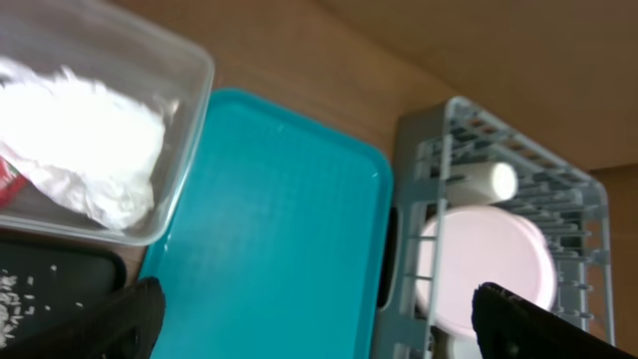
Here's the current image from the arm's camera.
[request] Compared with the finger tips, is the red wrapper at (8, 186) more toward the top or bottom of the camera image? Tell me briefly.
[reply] The red wrapper at (8, 186) is closer to the top edge than the finger tips.
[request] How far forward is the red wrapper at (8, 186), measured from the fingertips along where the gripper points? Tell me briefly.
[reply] That'd be 182 mm.
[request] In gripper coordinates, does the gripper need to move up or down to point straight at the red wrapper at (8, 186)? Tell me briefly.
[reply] Move down.
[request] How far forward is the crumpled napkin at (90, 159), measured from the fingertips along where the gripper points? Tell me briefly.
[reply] That'd be 207 mm.
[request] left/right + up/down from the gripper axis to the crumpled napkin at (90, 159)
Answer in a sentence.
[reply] It's 215 mm to the left and 42 mm down in the gripper's frame.
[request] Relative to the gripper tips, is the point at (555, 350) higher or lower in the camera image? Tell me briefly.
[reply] In the camera image, the point at (555, 350) appears lower than the gripper tips.
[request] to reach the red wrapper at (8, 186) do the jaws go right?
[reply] nope
